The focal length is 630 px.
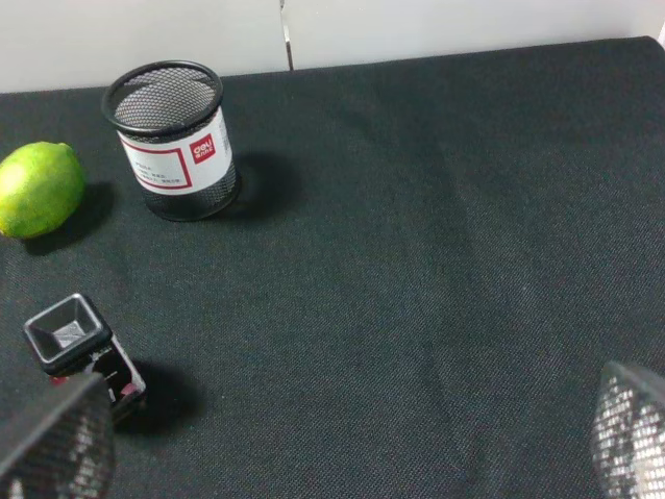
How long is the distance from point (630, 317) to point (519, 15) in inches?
13.88

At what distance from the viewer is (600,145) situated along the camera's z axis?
55.9cm

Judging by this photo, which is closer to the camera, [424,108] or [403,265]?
[403,265]

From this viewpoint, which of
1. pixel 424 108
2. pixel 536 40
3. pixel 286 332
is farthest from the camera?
pixel 536 40

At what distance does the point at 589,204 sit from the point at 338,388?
25.8 cm

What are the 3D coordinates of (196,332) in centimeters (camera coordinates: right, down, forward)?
(-9.7, 5.9, 45.3)

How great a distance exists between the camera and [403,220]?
513 millimetres

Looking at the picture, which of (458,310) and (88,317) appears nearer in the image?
(88,317)

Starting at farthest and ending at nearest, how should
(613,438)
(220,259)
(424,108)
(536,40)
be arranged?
(536,40) → (424,108) → (220,259) → (613,438)

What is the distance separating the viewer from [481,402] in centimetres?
40.5

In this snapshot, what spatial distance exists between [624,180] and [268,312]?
0.314m

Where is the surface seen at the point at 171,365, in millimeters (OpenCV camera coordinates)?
(-110, 79, 436)

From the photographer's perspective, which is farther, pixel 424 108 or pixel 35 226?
pixel 424 108

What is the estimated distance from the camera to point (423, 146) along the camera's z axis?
1.875 feet

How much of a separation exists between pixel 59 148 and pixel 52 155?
0.014 metres

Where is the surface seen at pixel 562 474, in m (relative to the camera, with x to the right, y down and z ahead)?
(0.134, 0.131, 0.372)

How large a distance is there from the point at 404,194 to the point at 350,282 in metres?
0.104

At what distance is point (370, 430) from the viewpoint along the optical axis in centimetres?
39.7

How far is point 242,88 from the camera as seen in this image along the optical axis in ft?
2.118

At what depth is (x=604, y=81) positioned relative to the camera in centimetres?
62.1

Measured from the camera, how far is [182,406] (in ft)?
1.362

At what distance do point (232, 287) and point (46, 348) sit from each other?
0.485 feet

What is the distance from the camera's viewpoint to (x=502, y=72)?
639 millimetres
